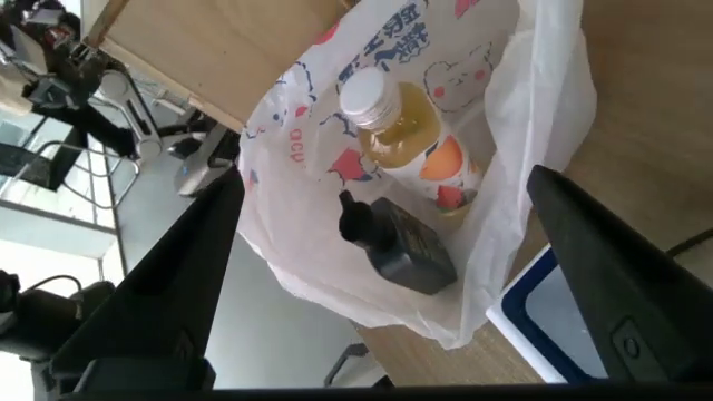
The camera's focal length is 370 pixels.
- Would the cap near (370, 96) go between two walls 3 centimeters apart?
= no
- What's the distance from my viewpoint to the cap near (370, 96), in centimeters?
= 24.5
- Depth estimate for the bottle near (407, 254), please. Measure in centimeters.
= 27.2
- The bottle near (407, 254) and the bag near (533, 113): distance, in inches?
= 5.2
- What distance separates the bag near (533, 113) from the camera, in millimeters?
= 253
